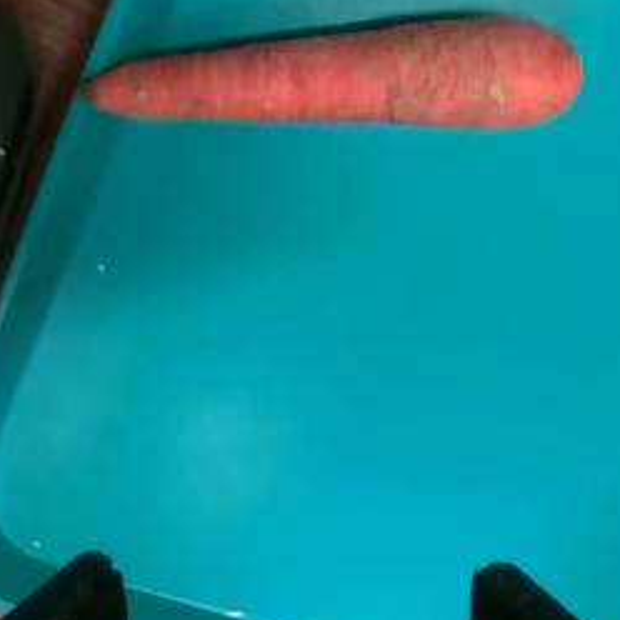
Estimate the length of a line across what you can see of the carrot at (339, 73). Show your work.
Real span ≈ 12.3 cm
Endpoints: (103, 73), (581, 73)
Apparent span = 581 - 103 = 478 px
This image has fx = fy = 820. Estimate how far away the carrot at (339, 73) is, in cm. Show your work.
Distance = focal length × real span / apparent span = 820 × 12.3 / 478 = 21.1 cm
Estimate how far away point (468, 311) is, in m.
0.26
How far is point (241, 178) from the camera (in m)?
0.24
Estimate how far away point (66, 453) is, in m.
0.27
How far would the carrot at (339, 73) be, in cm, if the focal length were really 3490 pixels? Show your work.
Distance = focal length × real span / apparent span = 3490 × 12.3 / 478 = 89.8 cm
